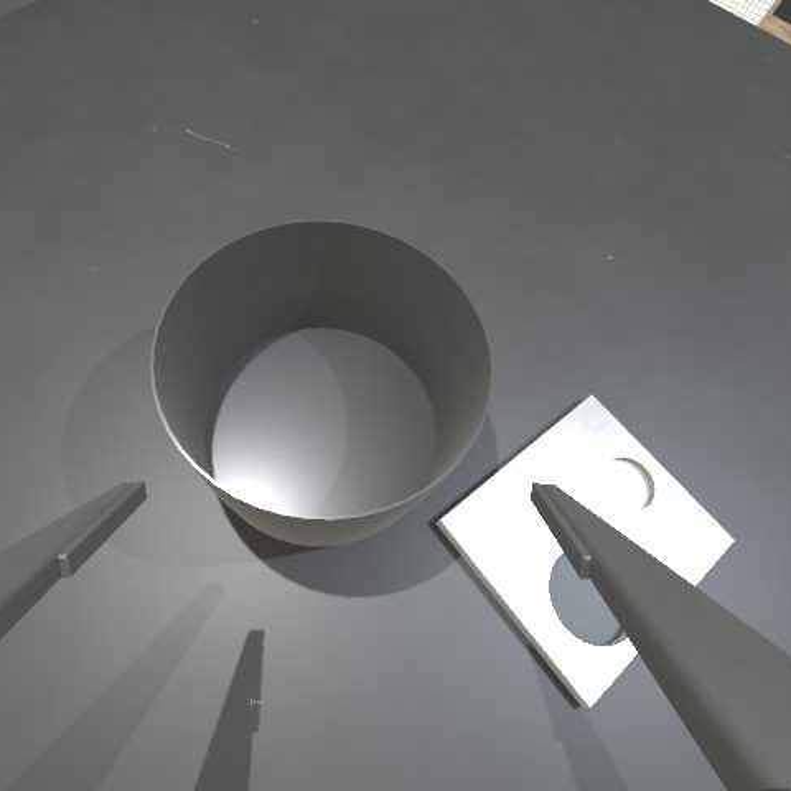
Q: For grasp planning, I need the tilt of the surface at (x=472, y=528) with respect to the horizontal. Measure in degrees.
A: approximately 0°
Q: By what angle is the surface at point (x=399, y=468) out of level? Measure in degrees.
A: approximately 0°
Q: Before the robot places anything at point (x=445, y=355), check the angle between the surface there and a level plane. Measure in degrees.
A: approximately 87°
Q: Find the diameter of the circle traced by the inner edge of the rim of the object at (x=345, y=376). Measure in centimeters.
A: approximately 13.2 cm
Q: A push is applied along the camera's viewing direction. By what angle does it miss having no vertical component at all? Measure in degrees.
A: approximately 64°
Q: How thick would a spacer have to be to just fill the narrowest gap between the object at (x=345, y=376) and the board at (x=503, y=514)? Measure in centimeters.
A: approximately 1.5 cm
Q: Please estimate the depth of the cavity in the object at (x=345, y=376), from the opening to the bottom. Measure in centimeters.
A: approximately 8.3 cm
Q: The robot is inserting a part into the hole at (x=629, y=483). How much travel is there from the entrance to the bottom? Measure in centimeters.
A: approximately 0.5 cm
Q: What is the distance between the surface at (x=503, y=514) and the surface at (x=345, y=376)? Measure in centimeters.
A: approximately 11.4 cm
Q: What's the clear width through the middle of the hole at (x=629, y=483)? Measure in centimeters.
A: approximately 3.0 cm
